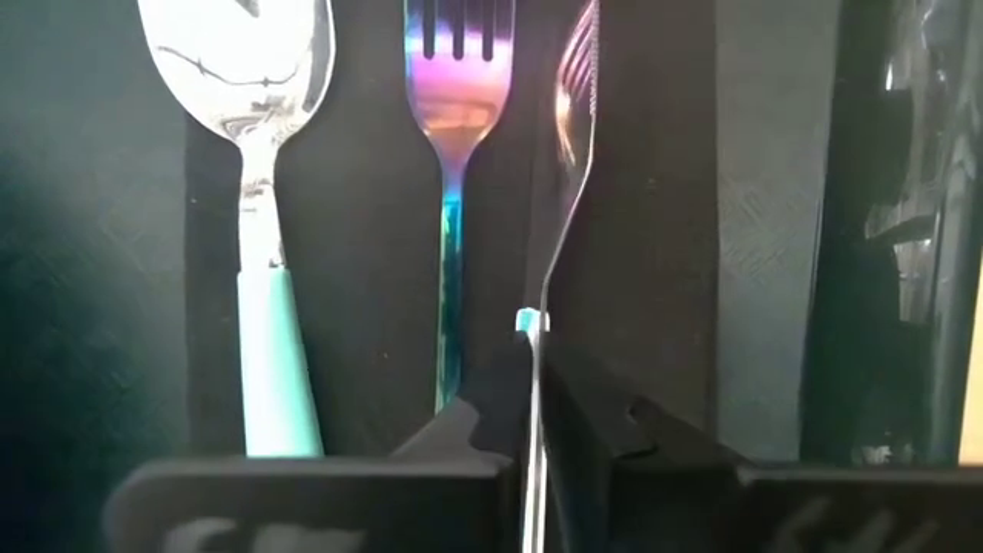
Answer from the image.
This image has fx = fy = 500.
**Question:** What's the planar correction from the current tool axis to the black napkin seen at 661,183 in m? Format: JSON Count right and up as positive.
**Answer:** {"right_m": 0.027, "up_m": 0.036}

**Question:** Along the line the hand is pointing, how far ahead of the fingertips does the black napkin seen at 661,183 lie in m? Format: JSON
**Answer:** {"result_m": 0.015}

